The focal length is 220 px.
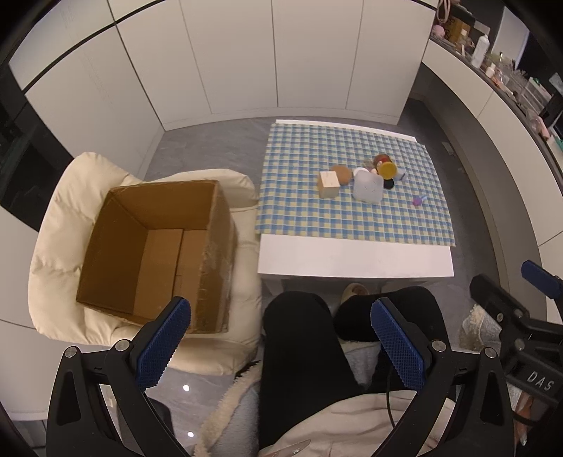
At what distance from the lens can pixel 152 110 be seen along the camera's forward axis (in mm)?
1150

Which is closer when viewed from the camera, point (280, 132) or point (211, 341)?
point (211, 341)

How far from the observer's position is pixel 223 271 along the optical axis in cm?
41.5

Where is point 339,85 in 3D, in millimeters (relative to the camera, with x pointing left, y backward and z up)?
(-377, -1082, 974)

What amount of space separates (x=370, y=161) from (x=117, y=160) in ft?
4.125

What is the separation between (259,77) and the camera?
104.6cm

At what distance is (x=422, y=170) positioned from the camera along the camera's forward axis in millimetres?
596

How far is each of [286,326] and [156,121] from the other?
1.624m

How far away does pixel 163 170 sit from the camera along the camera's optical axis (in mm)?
1218

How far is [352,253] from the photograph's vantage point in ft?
1.643

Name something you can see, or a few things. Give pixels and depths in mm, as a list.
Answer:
- cardboard box (154,253): 548 mm

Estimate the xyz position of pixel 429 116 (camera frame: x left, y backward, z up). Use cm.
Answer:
(-139.7, -141.7, 114.6)

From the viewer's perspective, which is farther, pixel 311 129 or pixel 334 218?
pixel 311 129

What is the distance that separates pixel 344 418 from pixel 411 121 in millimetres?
1951

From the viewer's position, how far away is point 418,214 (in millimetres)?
534

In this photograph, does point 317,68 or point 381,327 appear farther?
point 317,68

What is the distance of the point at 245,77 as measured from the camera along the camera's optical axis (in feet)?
3.419

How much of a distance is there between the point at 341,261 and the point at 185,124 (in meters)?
1.515
